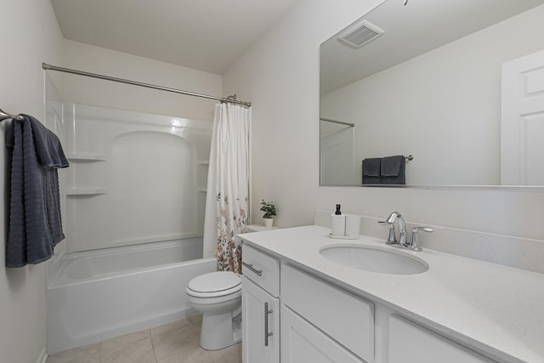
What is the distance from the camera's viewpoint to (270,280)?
106 centimetres

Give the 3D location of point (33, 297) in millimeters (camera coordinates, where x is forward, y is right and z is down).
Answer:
(1374, -1314, 637)

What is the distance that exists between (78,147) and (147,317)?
1647 millimetres

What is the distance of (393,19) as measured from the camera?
1.25 metres

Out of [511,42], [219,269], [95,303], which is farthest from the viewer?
[219,269]

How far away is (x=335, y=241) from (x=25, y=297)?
1581mm

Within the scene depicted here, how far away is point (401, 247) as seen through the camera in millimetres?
1035

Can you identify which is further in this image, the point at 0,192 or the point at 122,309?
the point at 122,309

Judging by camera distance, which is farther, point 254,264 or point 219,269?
point 219,269

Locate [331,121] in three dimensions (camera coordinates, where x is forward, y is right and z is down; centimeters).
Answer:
(154, 37, -37)

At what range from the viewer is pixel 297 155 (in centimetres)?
184

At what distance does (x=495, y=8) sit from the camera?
3.01ft

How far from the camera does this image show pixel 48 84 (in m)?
1.73

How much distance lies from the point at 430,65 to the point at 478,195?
0.58 m

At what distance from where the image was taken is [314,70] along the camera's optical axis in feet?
5.48

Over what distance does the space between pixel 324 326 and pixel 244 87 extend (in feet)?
7.80

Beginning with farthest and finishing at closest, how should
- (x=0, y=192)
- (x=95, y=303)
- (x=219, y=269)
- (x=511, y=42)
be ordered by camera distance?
(x=219, y=269) → (x=95, y=303) → (x=0, y=192) → (x=511, y=42)

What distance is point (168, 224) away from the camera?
2768 mm

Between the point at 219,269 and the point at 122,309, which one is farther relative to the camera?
the point at 219,269

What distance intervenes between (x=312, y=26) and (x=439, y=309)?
175cm

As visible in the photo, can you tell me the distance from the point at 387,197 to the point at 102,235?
255 cm

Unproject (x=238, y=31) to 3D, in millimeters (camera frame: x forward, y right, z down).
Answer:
(2217, -299, -1338)

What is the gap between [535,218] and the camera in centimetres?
80
